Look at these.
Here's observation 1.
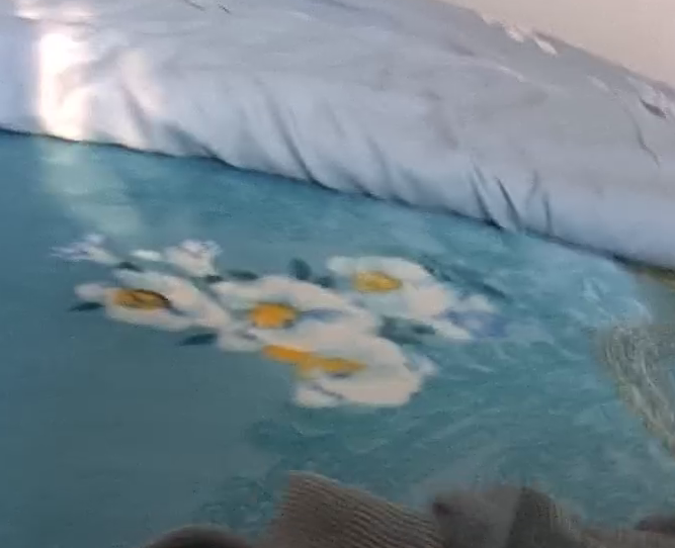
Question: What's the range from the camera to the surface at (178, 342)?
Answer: It's about 32.2 cm away.

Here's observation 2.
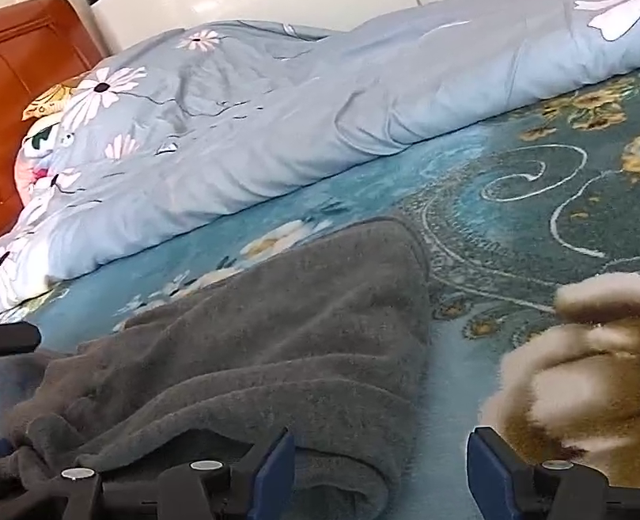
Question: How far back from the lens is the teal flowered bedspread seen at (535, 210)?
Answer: Approximately 33.2 cm.

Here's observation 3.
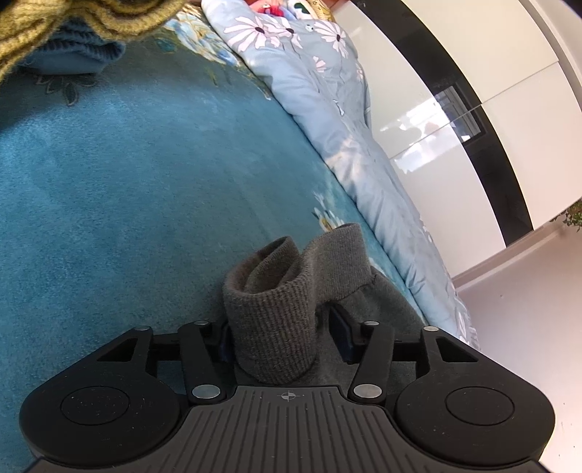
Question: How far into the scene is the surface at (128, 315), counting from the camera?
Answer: That's 10.4 cm.

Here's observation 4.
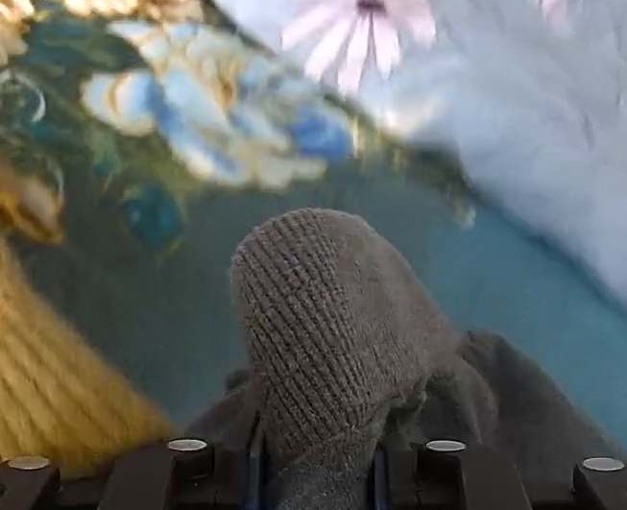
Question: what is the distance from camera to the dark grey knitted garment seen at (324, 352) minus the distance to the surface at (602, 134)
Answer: Roughly -40.4 cm.

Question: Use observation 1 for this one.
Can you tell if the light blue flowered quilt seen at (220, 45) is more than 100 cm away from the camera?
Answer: no

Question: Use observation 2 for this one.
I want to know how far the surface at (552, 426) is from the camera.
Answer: 18.7 cm or so.

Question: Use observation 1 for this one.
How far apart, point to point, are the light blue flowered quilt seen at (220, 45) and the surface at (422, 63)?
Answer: They're about 22.4 cm apart.

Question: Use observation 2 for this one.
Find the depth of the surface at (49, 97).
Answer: It's roughly 127.2 cm from the lens.

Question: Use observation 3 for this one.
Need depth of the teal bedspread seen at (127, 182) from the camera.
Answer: Estimated at 13.5 cm.

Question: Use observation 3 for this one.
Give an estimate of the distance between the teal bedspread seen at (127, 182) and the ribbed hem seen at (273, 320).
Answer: About 11.3 cm, straight-line.

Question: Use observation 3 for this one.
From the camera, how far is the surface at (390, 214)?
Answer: Somewhere near 50.7 cm.

